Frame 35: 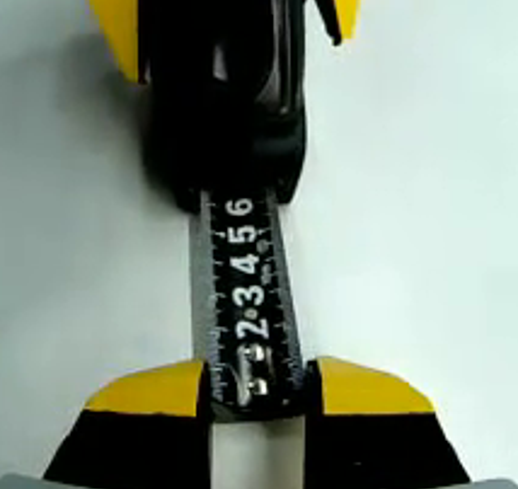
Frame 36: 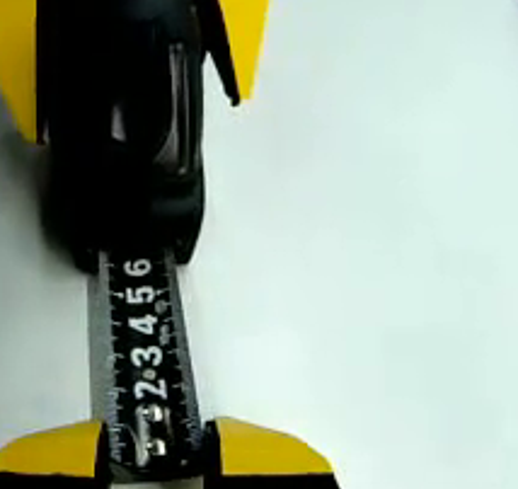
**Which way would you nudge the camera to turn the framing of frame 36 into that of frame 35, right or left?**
Left.

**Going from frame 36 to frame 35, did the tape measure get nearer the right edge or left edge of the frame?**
Right edge.

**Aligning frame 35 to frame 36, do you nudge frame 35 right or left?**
Left.

